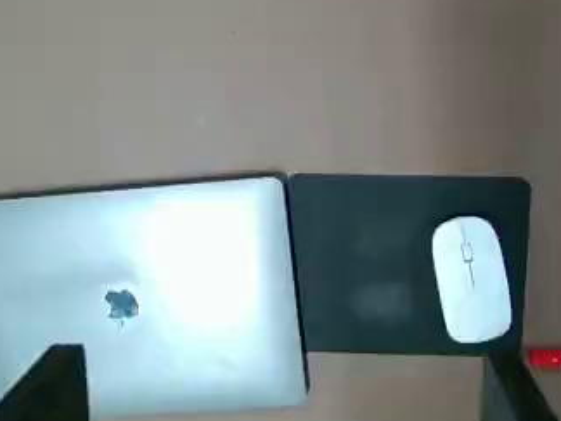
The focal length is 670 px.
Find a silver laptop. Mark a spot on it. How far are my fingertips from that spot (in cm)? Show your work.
Where the fingertips would meet: at (289, 356), depth ≈ 15.6 cm
Silver laptop: at (170, 279), depth ≈ 59.2 cm
Forward = object depth − fingertip depth = 59.2 − 15.6 = 43.6 cm
Right of the fingertips ≈ -12.8 cm
Down from the fingertips ≈ 7.4 cm
Straight-line distance = √(forward² + right² + down²) = √(43.6² + (-12.8)² + 7.4²) = 46.0 cm
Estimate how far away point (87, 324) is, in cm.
60.2
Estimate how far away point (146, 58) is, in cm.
56.9
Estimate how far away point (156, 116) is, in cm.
57.7
